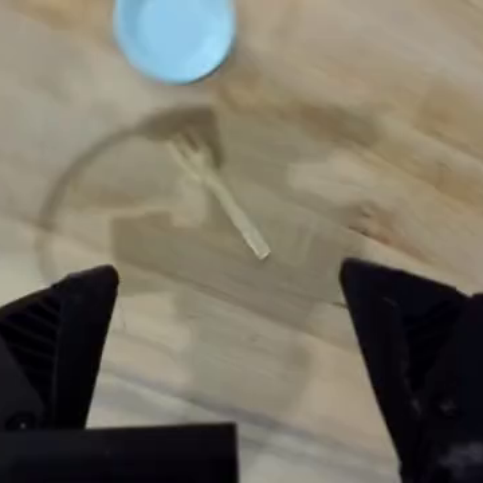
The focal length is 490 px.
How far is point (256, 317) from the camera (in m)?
0.387
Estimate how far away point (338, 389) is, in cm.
41.0
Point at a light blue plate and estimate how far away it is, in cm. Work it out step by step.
Location: (173, 32)
Opposite edges: (118, 42), (232, 42)
Size in the image = 232 - 118 = 114 px
Real size ≈ 7.7 cm
Depth = focal length · real size / size in the image = 490 · 7.7 / 114 = 33.1 cm
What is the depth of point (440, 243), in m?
0.399
